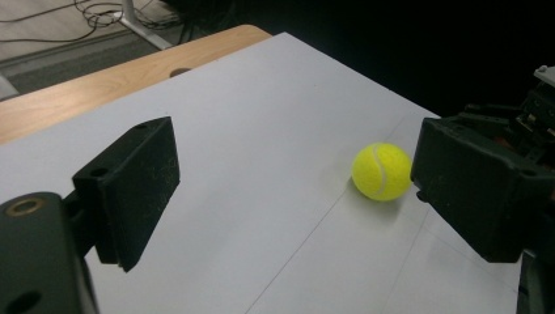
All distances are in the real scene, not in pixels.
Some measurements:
Operator: So how far is the spot at pixel (x=340, y=226) from the spot at pixel (x=303, y=131)?
Robot: Around 150 millimetres
Operator: Depth reading at the spot at pixel (x=340, y=226)?
Robot: Around 308 millimetres
Operator: Looking at this photo, what's the depth of the spot at pixel (x=303, y=131)?
Robot: Around 403 millimetres
Operator: When you look at this photo, can you tell me which of the two, the spot at pixel (x=151, y=29) or the spot at pixel (x=271, y=185), is positioned farther away from the camera that took it?
Robot: The spot at pixel (x=151, y=29)
Operator: Determine whether the spot at pixel (x=287, y=189) is positioned at a distance of less than 200 millimetres from the camera.
Robot: Nope
Operator: Depth-wise, the spot at pixel (x=49, y=41) or the spot at pixel (x=386, y=147): which comes first?
Robot: The spot at pixel (x=386, y=147)
